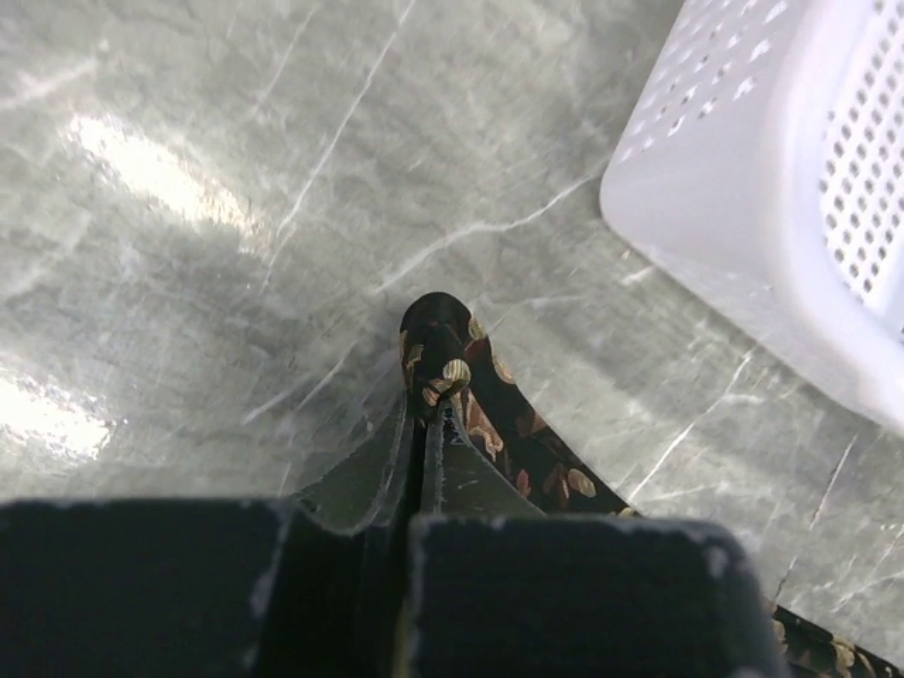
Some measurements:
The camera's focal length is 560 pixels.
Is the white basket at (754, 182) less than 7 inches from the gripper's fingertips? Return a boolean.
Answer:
True
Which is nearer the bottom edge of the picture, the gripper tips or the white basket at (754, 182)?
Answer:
The gripper tips
